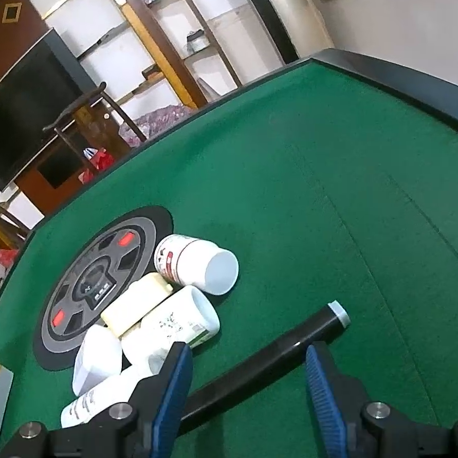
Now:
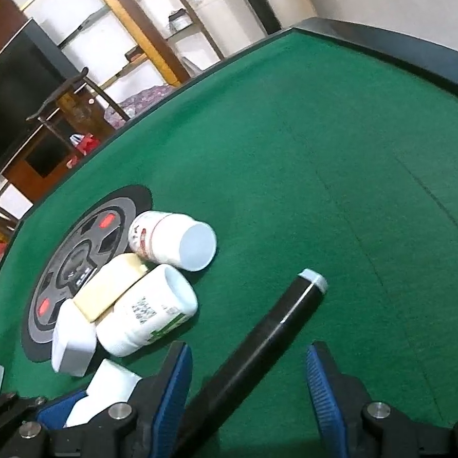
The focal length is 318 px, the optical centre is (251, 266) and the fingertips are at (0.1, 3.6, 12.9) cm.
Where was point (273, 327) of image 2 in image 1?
[286, 346]
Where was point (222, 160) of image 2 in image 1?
[242, 189]
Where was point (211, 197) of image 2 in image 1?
[230, 223]
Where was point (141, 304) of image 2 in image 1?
[168, 320]
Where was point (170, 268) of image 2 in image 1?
[196, 289]
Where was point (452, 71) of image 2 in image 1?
out of view
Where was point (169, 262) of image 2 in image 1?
[194, 284]
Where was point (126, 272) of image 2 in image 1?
[154, 291]
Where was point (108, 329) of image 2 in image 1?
[134, 344]
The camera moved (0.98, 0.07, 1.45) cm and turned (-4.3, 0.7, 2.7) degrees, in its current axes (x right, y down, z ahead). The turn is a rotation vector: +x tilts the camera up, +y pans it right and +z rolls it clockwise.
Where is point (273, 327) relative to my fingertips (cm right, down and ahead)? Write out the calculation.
Same point in image 1: (286, 346)
Lens distortion: too large to triangulate
Estimated depth ≈ 14.0 cm
Right of the camera = (x − centre x) × depth / focal length = (273 − 251) × 14.0 / 318 = 1.0 cm
Down from the camera = (y − centre y) × depth / focal length = (327 − 266) × 14.0 / 318 = 2.7 cm
From the fingertips = (right, down, depth) − fingertips = (1.0, 2.7, 14.0) − (0.1, 3.6, 12.9) = (0.9, -0.9, 1.1) cm
Is that point where the fingertips would close? maybe
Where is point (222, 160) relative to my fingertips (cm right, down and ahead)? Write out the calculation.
Same point in image 1: (242, 189)
Lens distortion: small
Corrected for the turn = (242, 189) rotated by (4.3, -0.7, -2.7) degrees = (234, 164)
Parallax in x = 234 − 222 = 12 px
Pixels from centre = 234 − 251 = -17 px
Depth = (focal length × move right − pixels from centre × move ahead) / parallax = (318 × 0.98 − (-17) × 1.45) / 12 = (311.64 − (-24.65)) / 12 = 336.29 / 12 = 28.0 cm
Right of the camera ≈ -2.6 cm
Down from the camera ≈ -9.7 cm
From the fingertips = (right, down, depth) − fingertips = (-2.6, -9.7, 28.0) − (0.1, 3.6, 12.9) = (-2.7, -13.3, 15.1) cm
Is that point where the fingertips would close? no
